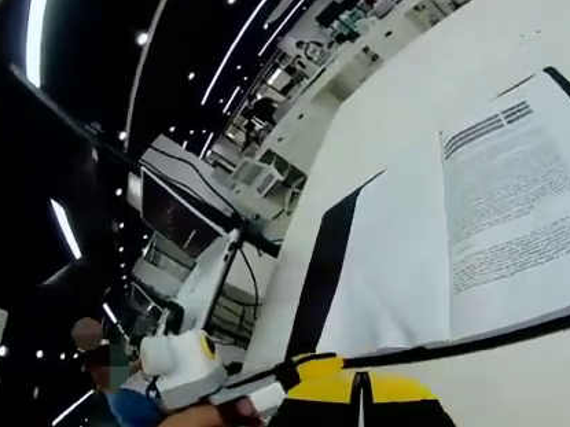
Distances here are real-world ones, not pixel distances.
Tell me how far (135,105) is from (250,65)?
3.074 metres

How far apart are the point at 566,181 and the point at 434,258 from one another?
0.147m

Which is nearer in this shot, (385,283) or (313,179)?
(385,283)

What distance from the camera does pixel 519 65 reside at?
281 millimetres

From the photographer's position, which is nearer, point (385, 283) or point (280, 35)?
point (385, 283)

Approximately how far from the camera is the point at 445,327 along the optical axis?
0.194m

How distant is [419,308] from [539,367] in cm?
12.8

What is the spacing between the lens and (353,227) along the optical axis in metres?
0.450

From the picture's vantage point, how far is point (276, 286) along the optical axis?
61.5cm

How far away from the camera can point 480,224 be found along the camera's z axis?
217mm

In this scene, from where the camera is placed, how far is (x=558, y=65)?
0.209 metres

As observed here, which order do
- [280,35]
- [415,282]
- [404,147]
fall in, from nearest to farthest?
[415,282] < [404,147] < [280,35]

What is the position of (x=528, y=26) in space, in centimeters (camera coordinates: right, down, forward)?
(39.6, -36.8, 30.2)

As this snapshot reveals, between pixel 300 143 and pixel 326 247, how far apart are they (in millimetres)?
2526

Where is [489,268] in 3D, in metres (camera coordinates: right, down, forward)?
(0.160, 0.041, 0.184)

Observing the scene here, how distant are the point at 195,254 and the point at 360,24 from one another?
3.202 m

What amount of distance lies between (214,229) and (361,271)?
1.127ft

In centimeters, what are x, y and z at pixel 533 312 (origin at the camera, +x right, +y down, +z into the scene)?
(16.0, 6.3, 12.9)

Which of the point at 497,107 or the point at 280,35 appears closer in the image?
the point at 497,107

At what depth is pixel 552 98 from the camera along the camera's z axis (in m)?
0.195

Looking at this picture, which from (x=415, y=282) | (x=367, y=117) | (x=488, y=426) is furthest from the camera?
(x=367, y=117)

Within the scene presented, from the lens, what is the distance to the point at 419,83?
56.3cm

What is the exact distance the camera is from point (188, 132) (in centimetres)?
591.3
